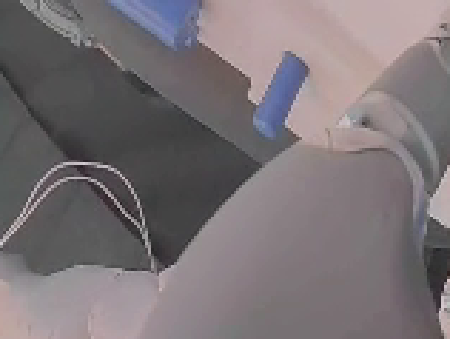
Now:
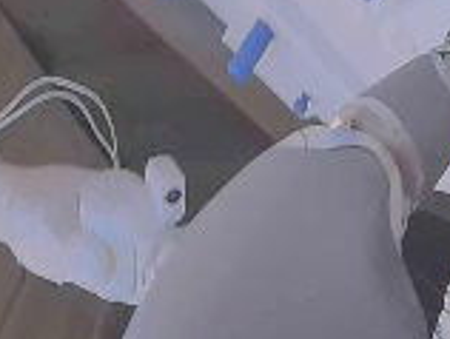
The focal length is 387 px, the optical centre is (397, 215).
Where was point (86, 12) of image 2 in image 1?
[109, 100]
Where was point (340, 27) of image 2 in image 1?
[397, 32]
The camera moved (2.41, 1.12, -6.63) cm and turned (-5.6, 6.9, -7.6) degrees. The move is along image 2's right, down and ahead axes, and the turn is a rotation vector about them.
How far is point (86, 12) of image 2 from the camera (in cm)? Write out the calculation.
Match in image 1: (109, 100)
Lens distortion: too large to triangulate
Estimated depth: about 67.6 cm
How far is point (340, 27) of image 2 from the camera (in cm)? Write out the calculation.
Match in image 1: (397, 32)
Lens distortion: too large to triangulate
Estimated depth: about 21.4 cm
